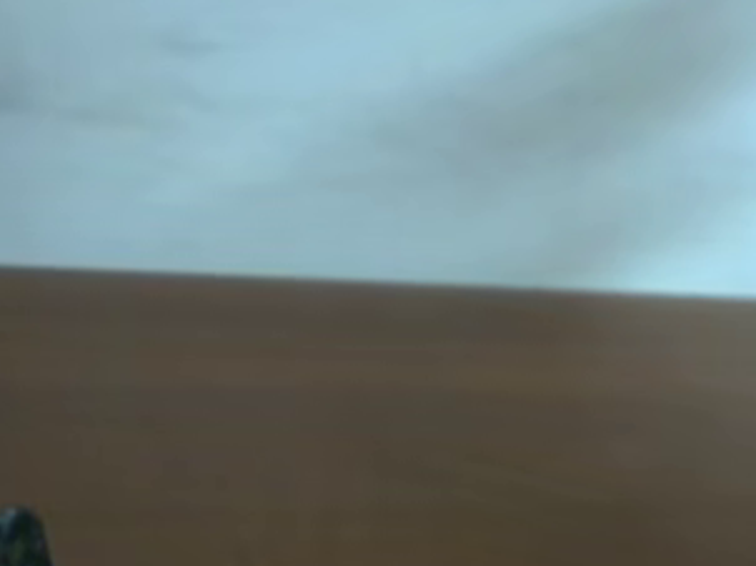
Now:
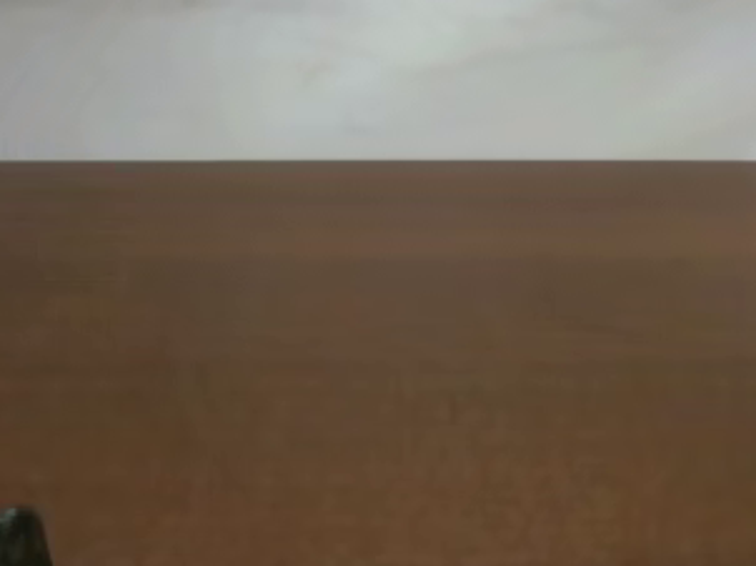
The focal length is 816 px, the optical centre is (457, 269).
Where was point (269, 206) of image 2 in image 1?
[70, 320]
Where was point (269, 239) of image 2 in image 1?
[64, 358]
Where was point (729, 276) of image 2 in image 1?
[527, 411]
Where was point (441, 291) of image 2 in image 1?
[241, 422]
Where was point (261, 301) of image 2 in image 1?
[44, 430]
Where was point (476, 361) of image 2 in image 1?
[266, 502]
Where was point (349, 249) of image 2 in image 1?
[150, 372]
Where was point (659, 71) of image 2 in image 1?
[477, 203]
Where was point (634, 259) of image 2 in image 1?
[439, 391]
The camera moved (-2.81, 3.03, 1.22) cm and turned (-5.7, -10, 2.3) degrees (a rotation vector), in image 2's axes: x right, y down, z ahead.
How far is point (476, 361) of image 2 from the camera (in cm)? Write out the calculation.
In image 1: (266, 502)
Lens distortion: small
Corrected for the turn = (266, 502) rotated by (5.7, 10, -2.3) degrees = (422, 416)
Shift in y = 416 − 361 = 55 px
Pixels from centre = 416 − 269 = 147 px
Depth = (focal length × move down − pixels from centre × move ahead) / shift = (816 × 3.03 − 147 × 1.22) / 55 = (2472.48 − 179.34) / 55 = 2293.14 / 55 = 41.7 cm
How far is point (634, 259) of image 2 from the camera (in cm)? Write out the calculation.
In image 1: (439, 391)
Lens distortion: small
Corrected for the turn = (439, 391) rotated by (5.7, 10, -2.3) degrees = (585, 307)
Shift in x = 585 − 634 = -49 px
Pixels from centre = 585 − 457 = 128 px
Depth = (focal length × move right − pixels from centre × move ahead) / shift = (816 × (-2.81) − 128 × 1.22) / (-49) = (-2292.96 − 156.16) / (-49) = -2449.12 / (-49) = 50.0 cm
